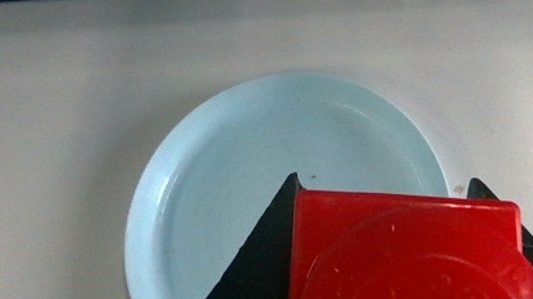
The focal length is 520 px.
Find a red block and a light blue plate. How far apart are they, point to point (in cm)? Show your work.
Red block: pixel (409, 291), depth: about 6.3 cm
Light blue plate: pixel (237, 181), depth: about 32.0 cm
Gap in the image plane: about 8.0 cm
Depth gap = 32.0 - 6.3 = 25.7 cm
Total distance = sqrt(gap in the image plane^2 + depth gap^2) = sqrt(8.0^2 + 25.7^2) = 26.9 cm
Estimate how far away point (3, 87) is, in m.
0.377
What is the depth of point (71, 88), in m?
0.372
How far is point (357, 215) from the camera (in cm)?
7.2
